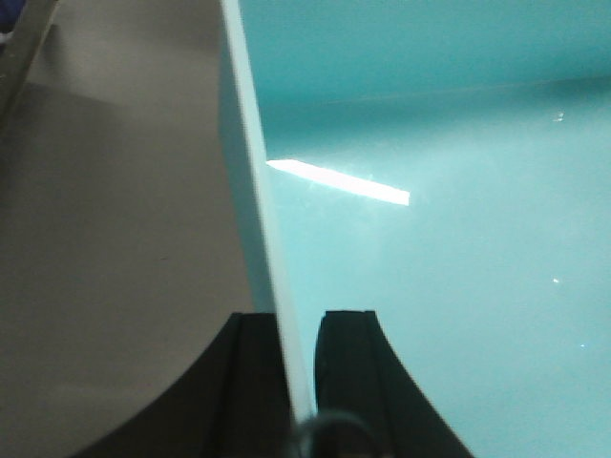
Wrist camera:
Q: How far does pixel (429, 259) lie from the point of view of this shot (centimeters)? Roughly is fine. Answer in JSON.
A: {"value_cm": 22}
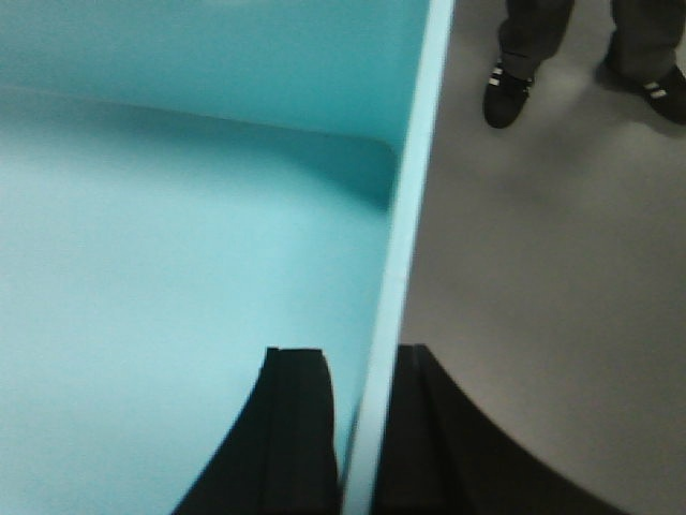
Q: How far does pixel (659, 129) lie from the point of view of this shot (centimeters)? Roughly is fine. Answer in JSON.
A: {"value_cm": 141}
